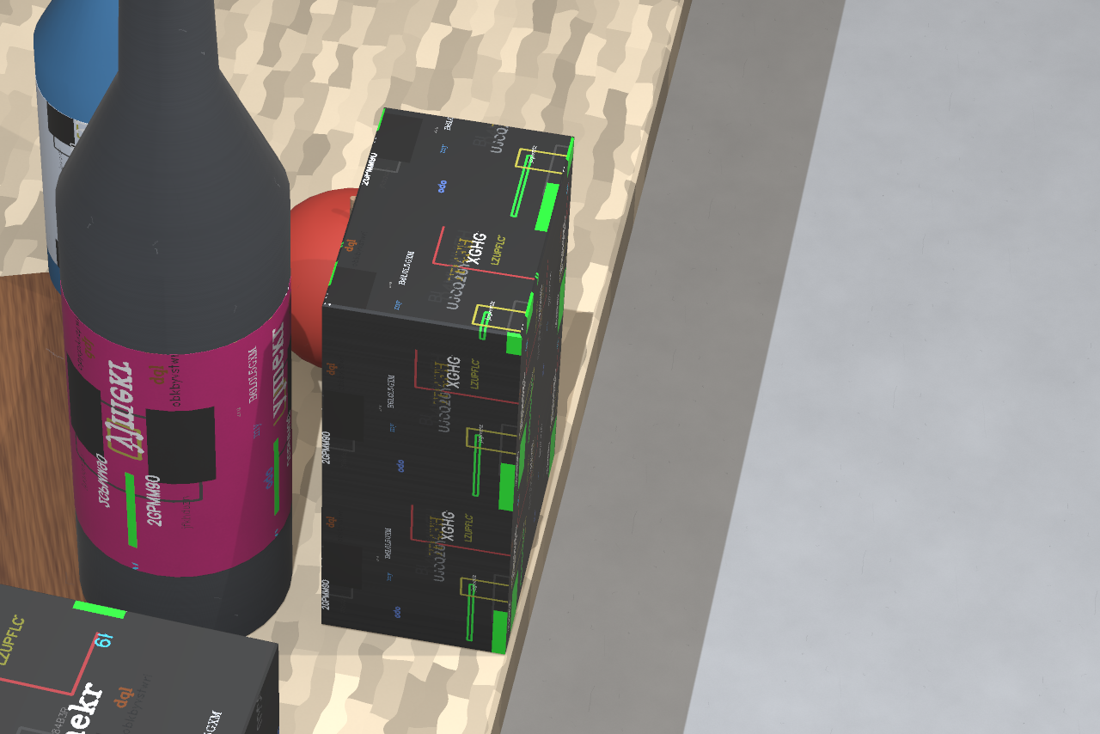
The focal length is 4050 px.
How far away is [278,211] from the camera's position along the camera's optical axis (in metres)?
1.305

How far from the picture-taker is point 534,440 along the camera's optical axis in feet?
4.618

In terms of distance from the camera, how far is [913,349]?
2763mm

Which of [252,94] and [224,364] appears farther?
[252,94]

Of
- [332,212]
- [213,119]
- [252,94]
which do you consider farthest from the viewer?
[252,94]

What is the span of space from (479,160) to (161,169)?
0.136 metres

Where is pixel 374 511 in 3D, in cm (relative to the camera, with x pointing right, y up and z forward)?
(-6.0, -4.9, 138.6)

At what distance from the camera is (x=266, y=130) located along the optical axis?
5.282ft

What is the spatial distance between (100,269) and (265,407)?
0.290ft

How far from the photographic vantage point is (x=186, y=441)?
1.344 metres

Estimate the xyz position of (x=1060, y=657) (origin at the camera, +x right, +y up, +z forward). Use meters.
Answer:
(0.325, -0.185, 2.579)

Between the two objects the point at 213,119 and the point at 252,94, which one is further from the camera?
the point at 252,94

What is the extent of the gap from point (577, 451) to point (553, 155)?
132.0 cm

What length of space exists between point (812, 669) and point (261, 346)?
4.181ft

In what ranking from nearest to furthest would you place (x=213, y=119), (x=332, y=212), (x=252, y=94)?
(x=213, y=119) < (x=332, y=212) < (x=252, y=94)

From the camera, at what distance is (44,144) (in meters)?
1.491

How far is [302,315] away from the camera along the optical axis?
1482 mm

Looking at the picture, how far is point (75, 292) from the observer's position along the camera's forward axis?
4.318 feet

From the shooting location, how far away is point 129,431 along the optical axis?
1.344 meters

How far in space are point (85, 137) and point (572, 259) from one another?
316 mm

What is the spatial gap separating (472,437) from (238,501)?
86 mm

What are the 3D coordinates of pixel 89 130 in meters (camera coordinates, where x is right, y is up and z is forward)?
(-0.147, 0.075, 1.292)

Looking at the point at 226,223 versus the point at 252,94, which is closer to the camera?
the point at 226,223
